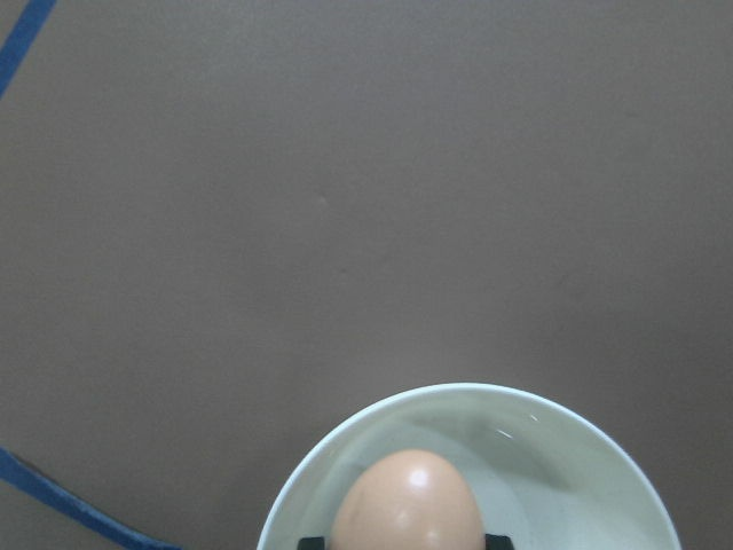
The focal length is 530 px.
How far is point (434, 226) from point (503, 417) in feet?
0.242

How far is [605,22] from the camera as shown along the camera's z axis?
0.208m

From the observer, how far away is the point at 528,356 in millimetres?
198

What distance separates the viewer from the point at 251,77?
20.8 centimetres

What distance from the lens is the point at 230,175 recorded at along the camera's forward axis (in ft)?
0.672

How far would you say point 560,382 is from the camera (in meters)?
0.197

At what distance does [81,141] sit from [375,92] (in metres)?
0.116

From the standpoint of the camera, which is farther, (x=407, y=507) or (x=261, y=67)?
(x=261, y=67)

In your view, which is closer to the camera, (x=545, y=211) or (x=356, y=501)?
(x=356, y=501)

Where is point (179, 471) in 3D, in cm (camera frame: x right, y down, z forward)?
(-6.9, 7.1, 19.6)

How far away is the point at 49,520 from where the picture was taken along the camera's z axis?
195 millimetres

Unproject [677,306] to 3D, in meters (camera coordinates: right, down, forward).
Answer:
(0.116, 0.011, 0.199)

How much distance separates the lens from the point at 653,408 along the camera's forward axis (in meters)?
0.196

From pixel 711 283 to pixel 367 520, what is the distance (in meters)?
0.153

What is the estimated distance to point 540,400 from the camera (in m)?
0.149

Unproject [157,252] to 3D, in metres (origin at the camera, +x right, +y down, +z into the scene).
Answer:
(-0.080, -0.010, 0.203)

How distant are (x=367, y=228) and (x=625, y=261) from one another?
0.322 ft

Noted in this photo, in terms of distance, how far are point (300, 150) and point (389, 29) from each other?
60 millimetres

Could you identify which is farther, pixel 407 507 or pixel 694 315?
pixel 694 315

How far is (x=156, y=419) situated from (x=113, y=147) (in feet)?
0.347

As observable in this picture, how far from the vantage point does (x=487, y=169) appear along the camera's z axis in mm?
204
